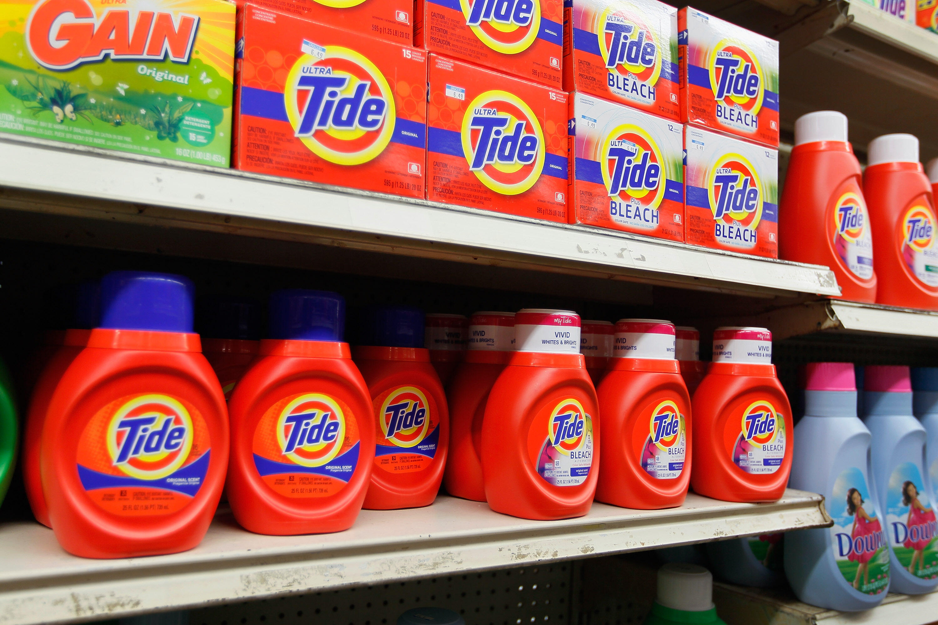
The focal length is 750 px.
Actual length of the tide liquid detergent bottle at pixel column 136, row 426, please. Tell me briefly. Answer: Roughly 20.5 centimeters at its longest.
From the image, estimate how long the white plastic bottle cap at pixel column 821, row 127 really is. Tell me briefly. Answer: It's about 6.7 centimeters long.
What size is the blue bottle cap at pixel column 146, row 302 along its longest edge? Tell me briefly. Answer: 6.7 centimeters or so.
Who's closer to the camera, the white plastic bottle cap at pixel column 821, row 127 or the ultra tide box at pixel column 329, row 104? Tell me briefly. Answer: It looks like the ultra tide box is nearer.
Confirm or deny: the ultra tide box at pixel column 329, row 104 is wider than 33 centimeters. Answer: Nope
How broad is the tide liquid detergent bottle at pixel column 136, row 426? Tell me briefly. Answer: roughly 13.1 centimeters
